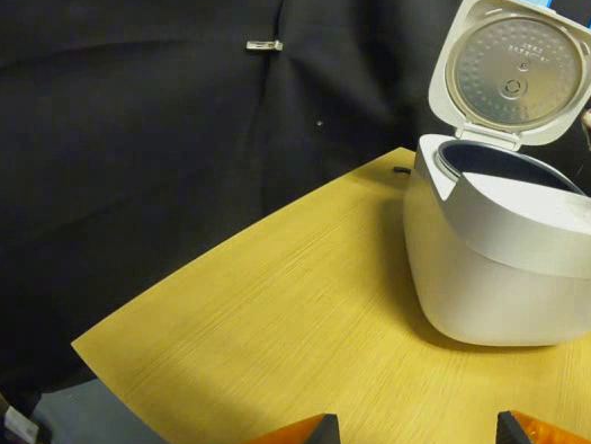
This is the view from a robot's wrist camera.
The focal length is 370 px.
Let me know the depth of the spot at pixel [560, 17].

~12.1 inches

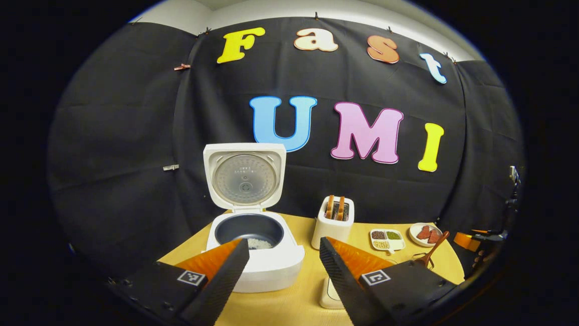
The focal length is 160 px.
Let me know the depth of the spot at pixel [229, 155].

~17.3 inches

